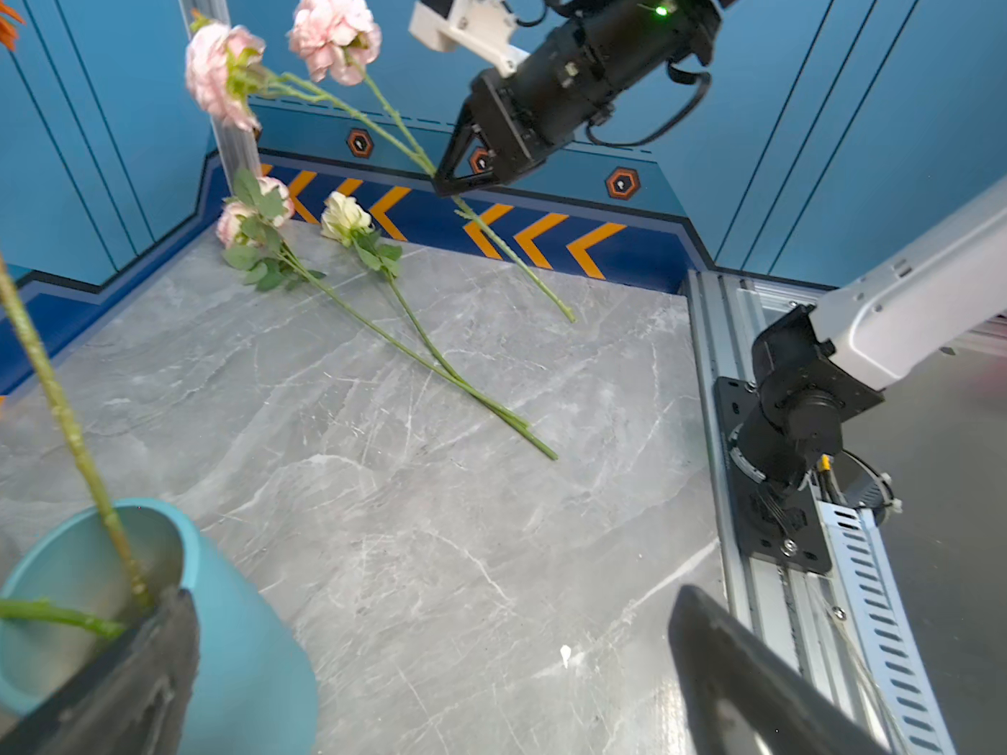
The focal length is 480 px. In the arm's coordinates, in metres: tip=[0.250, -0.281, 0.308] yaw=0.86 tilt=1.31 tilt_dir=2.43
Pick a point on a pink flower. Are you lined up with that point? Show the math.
Pink flower: pixel (335, 32)
Going straight down, the gripper lands: below the picture
Error right in the picture ≈ -0.077 m
Error up in the picture ≈ 0.424 m
Picture right, in the arm's axes = (cos(yaw), sin(yaw)) = (cos(0.86), sin(0.86)) = (0.652, 0.758)
Picture up, in the arm's axes = (-sin(yaw), cos(yaw)) = (-0.758, 0.652)
Move = error right × picture right + error up × picture up = -0.077 × (0.652, 0.758) + 0.424 × (-0.758, 0.652) = (-0.372, 0.218) m
New position = tip + move = (0.250, -0.281) + (-0.372, 0.218) = (-0.122, -0.063) m
Distance to move = √((-0.372)² + 0.218²) = 0.431 m
Lined up (within 0.02 m)? 0.431 ≥ 0.02, so no
